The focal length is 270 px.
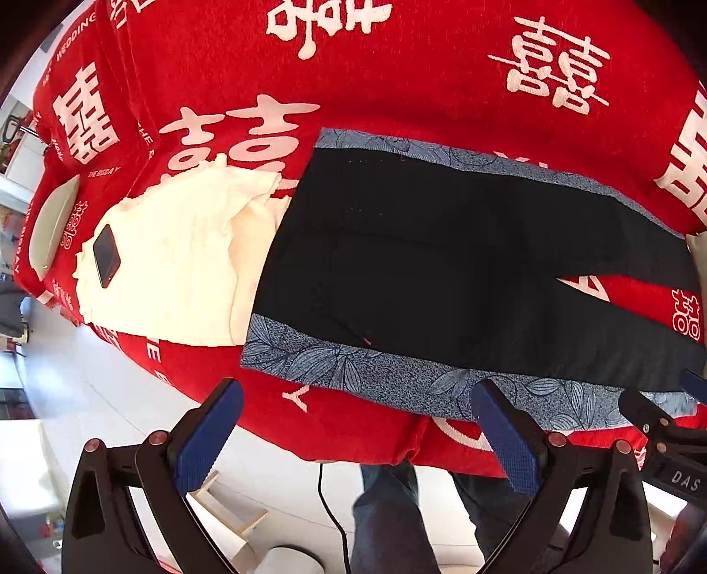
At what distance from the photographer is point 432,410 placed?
28.7 centimetres

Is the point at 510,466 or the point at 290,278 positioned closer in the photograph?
the point at 510,466

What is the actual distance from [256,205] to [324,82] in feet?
0.830

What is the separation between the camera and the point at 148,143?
0.500 m

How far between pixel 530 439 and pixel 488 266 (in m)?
0.293

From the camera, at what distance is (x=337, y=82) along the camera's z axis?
357mm

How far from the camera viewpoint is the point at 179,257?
397 millimetres

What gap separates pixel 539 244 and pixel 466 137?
0.796 feet

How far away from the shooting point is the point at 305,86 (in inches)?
14.58

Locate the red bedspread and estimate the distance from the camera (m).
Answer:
(397, 79), 0.327 m

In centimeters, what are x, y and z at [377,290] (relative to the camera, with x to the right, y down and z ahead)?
(2.8, -1.2, 33.1)

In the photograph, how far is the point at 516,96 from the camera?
10.87 inches

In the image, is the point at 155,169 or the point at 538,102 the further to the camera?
the point at 155,169

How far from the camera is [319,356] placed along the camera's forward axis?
30.8cm

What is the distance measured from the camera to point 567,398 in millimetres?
256

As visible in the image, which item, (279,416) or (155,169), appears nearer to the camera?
(279,416)

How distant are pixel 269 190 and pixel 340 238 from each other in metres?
0.158

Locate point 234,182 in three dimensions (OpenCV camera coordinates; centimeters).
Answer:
(-20.8, -20.5, 40.8)
